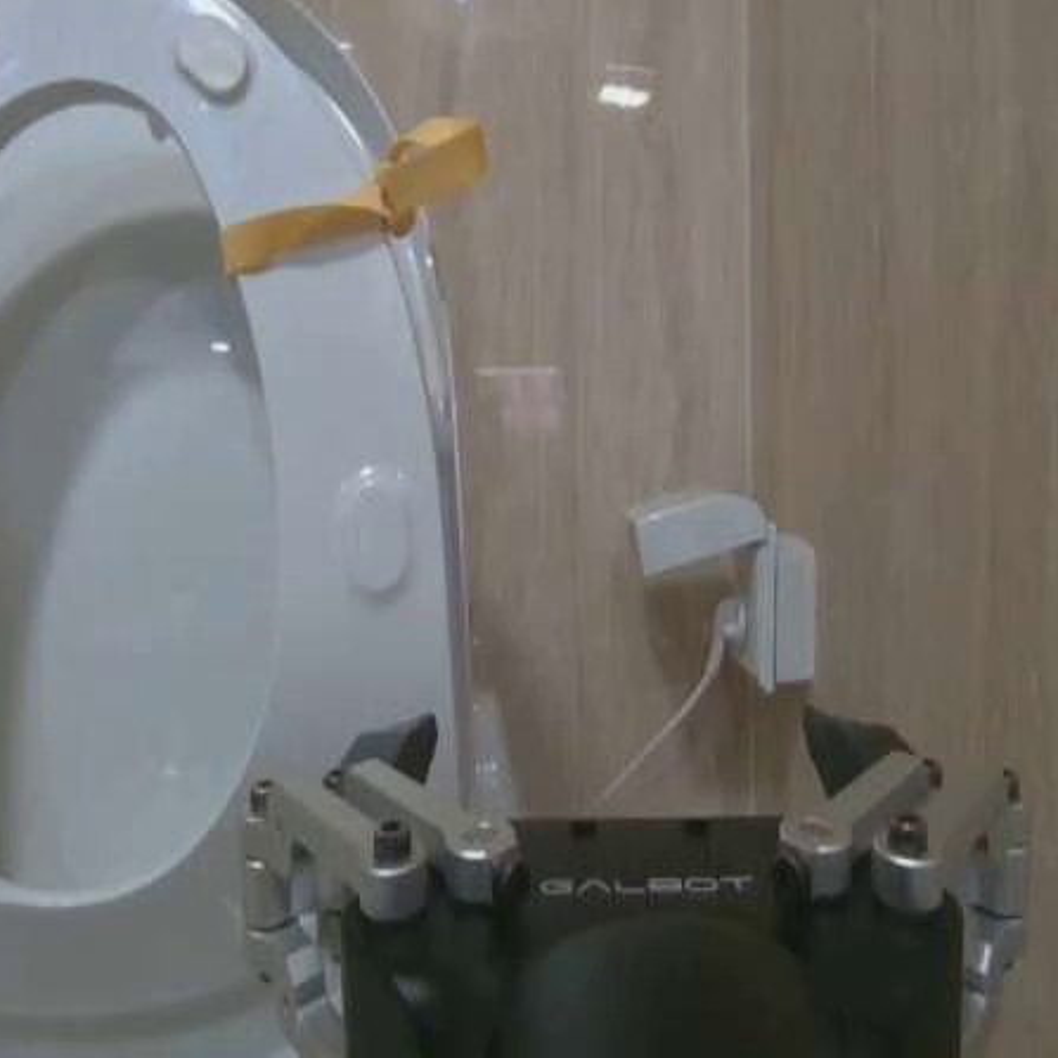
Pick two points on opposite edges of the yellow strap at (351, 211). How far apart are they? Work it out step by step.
Physical size ≈ 13.2 cm
Edge pixels: (234, 274), (483, 142)
Apparent size = √((483 − 234)² + (274 − 142)²) = 282 px
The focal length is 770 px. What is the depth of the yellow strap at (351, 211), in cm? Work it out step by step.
Depth = focal length × physical size / apparent size = 770 × 13.2 / 282 = 36.0 cm
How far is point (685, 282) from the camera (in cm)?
78.7
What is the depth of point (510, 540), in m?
0.750
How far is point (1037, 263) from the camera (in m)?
0.441
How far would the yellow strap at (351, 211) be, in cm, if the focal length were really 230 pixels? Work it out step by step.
Depth = focal length × physical size / apparent size = 230 × 13.2 / 282 = 10.8 cm
